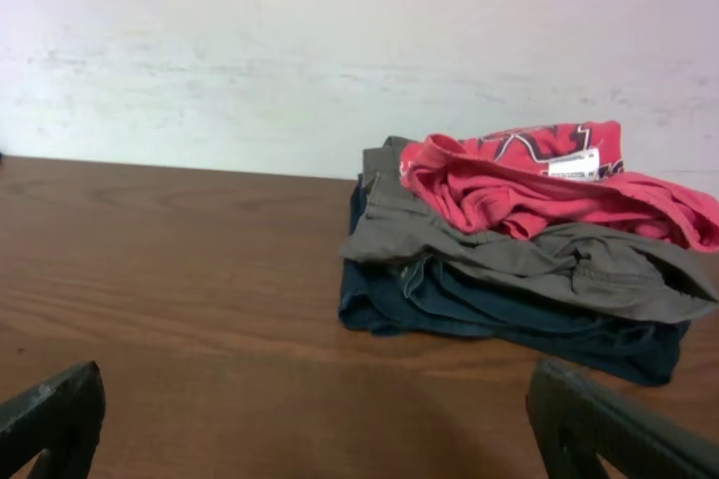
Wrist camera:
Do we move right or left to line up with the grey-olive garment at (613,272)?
right
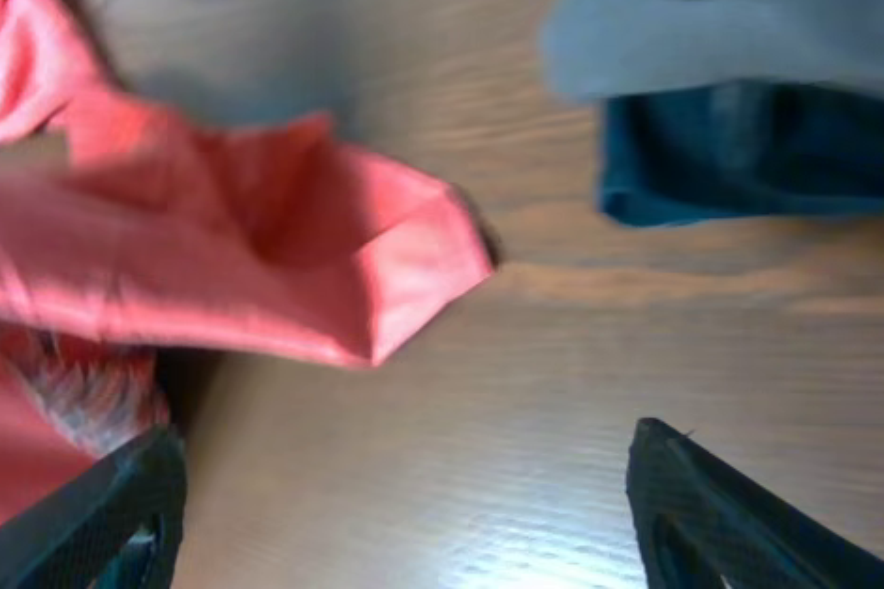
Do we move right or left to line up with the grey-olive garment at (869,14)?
right
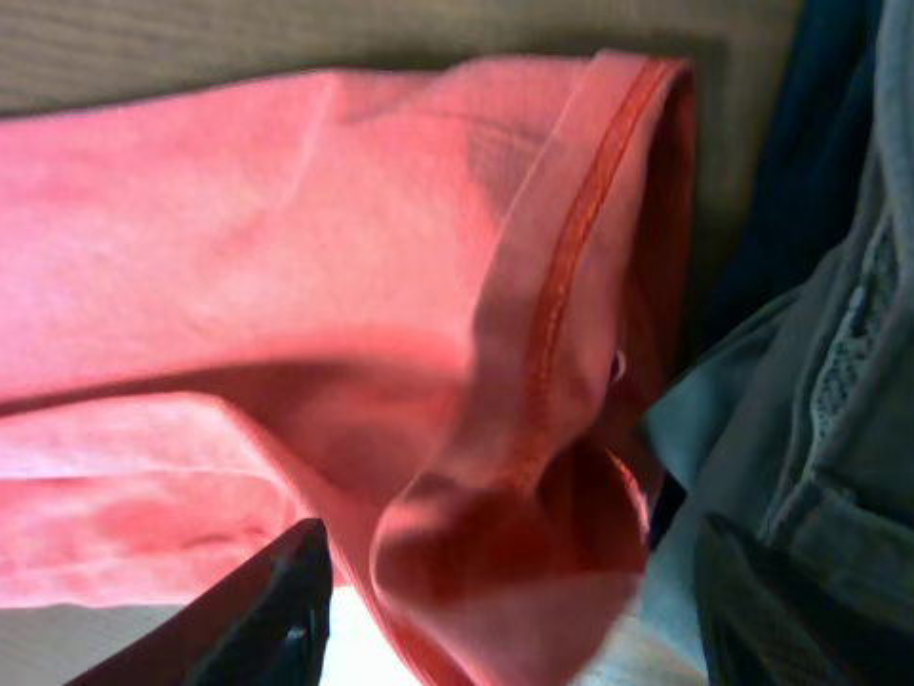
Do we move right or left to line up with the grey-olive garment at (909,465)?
right
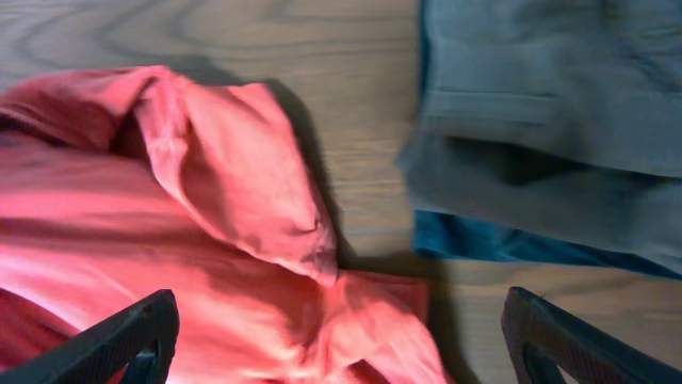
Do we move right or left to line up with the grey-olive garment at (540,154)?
right
